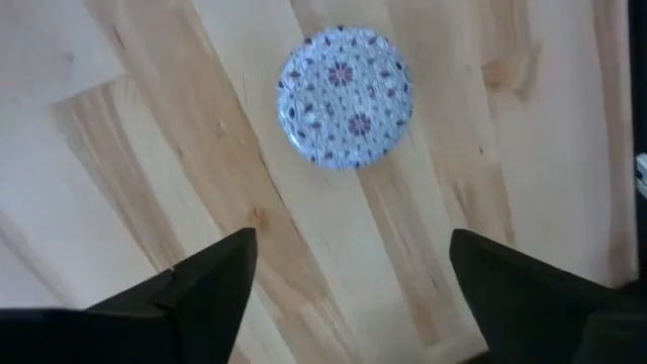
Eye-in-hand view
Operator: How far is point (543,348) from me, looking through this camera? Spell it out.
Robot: sixty-nine millimetres
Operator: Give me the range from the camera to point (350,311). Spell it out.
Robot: two hundred twenty-two millimetres
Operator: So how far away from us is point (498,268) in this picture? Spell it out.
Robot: eighty-two millimetres
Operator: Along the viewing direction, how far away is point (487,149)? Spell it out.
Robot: two hundred five millimetres
